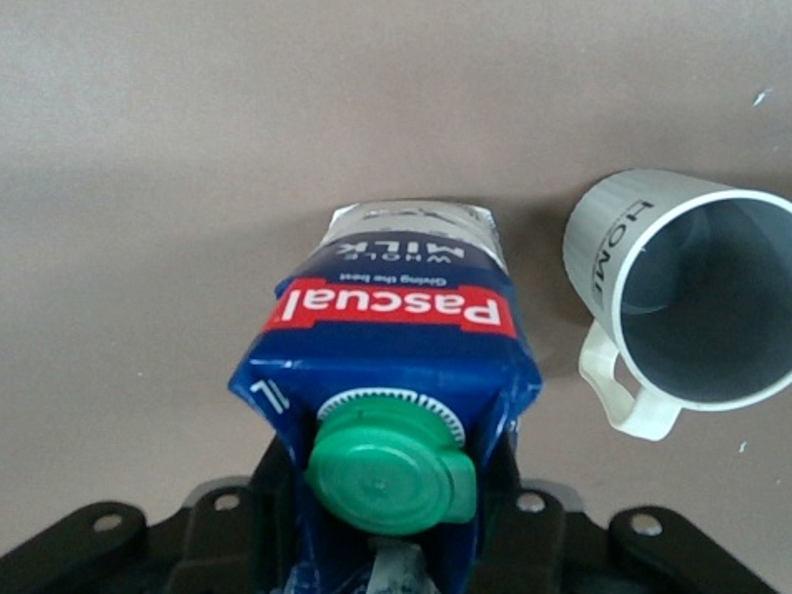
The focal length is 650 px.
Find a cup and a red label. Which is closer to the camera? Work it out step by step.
Cup: at (707, 282), depth ~ 31.2 cm
Red label: at (313, 300), depth ~ 15.2 cm
Compare the depths: 15.2 < 31.2
Closer: red label
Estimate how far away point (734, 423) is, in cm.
34.4
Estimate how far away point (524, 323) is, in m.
0.330
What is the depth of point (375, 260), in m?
0.176
